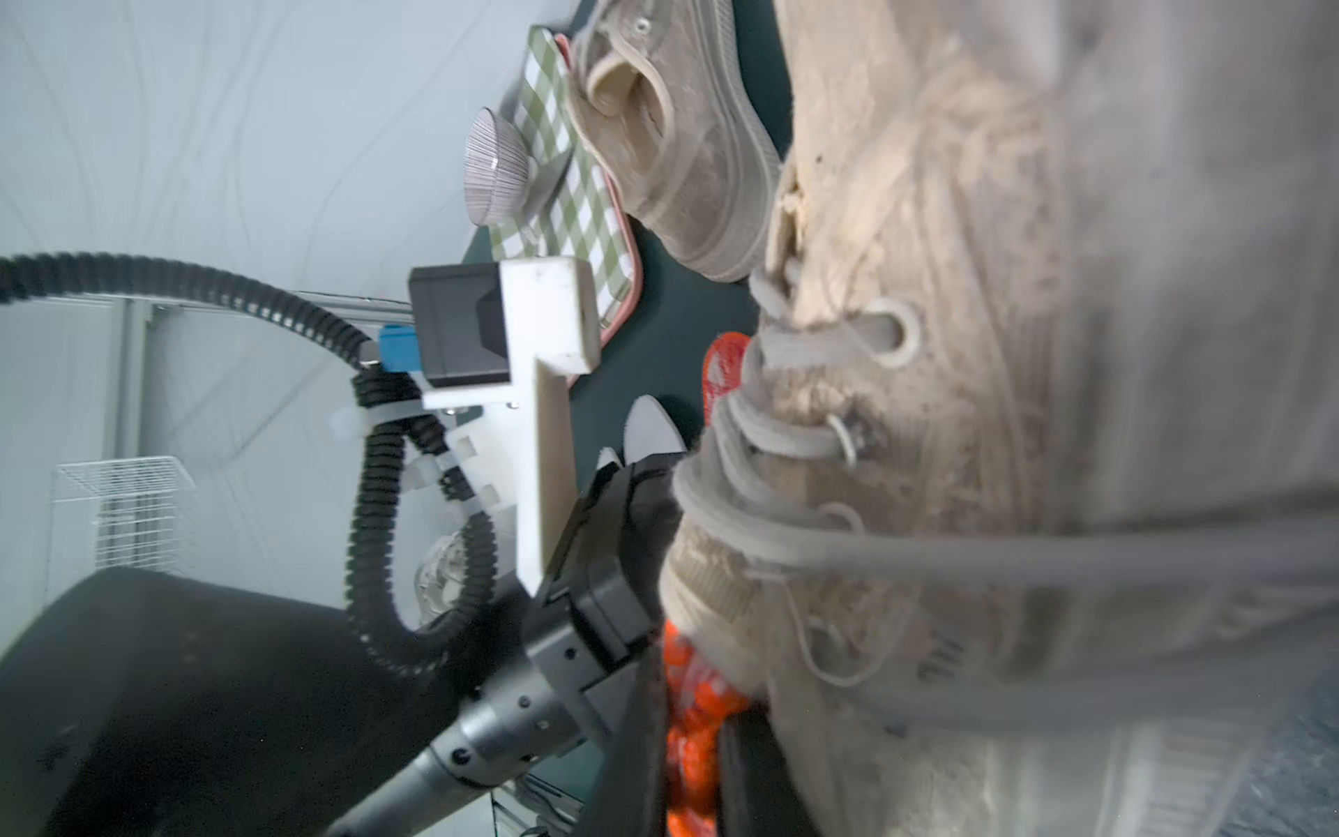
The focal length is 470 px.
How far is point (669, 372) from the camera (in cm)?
35.7
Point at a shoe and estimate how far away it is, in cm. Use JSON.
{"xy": [667, 123], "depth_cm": 23.8}
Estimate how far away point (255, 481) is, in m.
0.670
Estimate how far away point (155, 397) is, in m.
0.617
